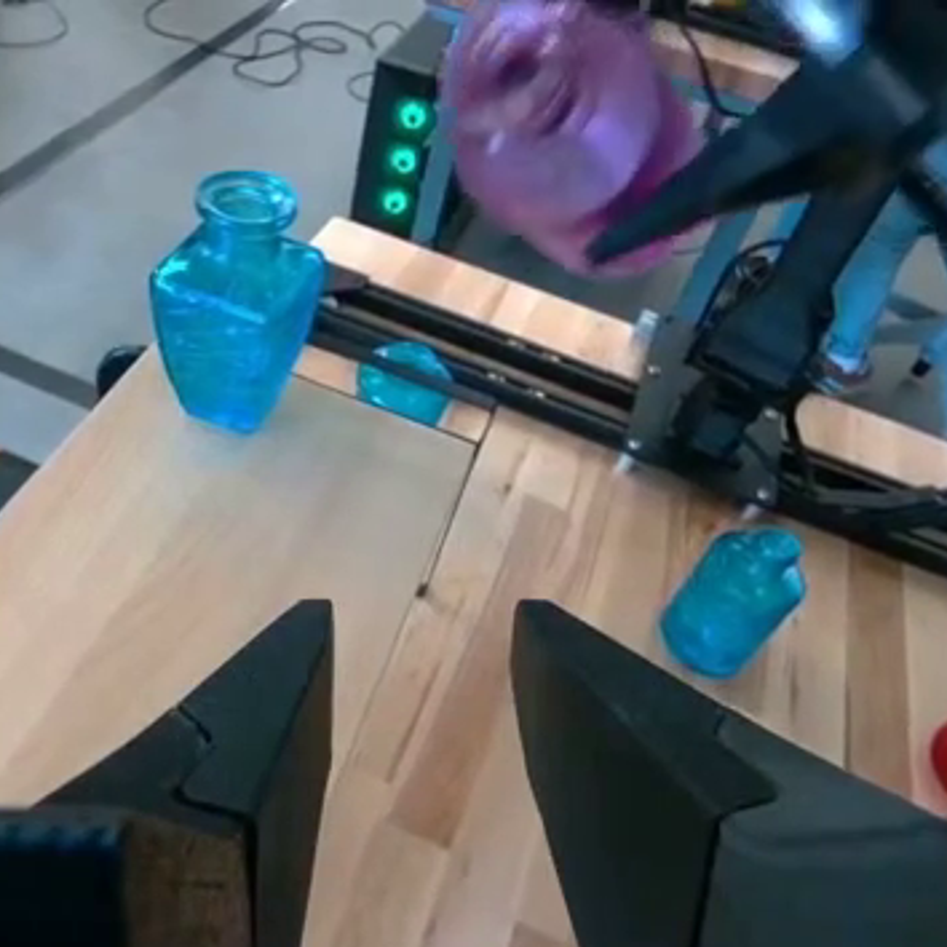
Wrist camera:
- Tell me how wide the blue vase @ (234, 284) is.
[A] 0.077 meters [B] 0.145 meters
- A
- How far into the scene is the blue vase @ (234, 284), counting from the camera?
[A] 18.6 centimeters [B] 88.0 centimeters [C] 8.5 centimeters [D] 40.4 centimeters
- D
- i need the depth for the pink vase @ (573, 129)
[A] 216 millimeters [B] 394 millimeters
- A
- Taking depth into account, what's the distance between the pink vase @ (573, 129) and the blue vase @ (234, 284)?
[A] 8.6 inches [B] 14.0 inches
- A
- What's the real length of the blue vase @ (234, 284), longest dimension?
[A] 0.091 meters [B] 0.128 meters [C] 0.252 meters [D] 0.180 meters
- B
